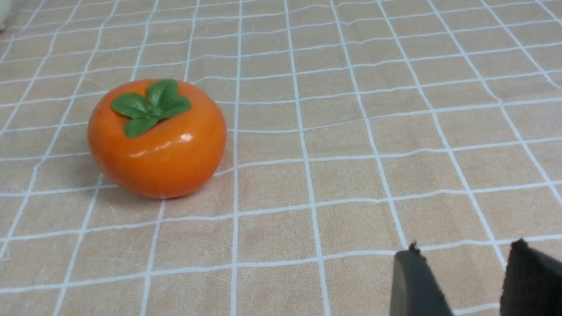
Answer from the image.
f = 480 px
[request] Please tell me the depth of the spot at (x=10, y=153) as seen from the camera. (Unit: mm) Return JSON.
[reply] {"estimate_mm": 371}
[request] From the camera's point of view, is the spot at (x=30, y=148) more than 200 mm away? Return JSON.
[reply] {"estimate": true}
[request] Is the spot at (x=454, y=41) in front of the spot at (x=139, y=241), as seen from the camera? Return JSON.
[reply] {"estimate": false}
